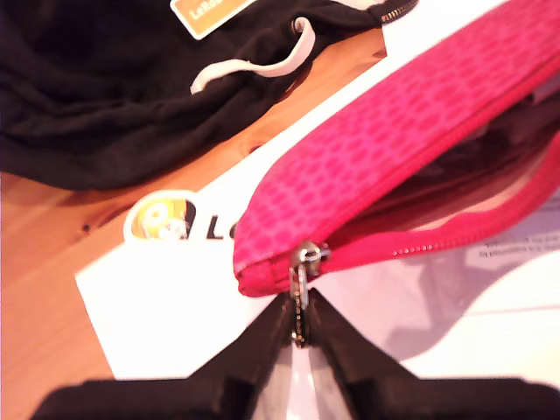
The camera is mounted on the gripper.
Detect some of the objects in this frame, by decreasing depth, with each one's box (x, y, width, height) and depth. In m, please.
1. black fabric bag: [0, 0, 381, 190]; 0.288 m
2. white paper sheet: [76, 0, 484, 420]; 0.227 m

